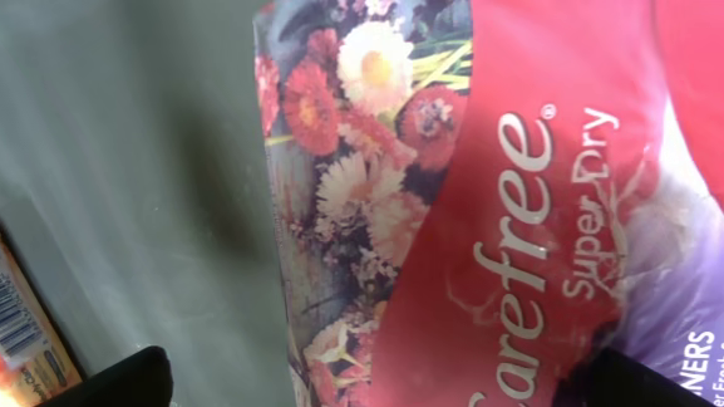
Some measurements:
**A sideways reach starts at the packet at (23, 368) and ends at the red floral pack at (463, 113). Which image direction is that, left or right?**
right

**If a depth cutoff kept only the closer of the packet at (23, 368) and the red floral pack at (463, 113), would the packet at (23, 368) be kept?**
no

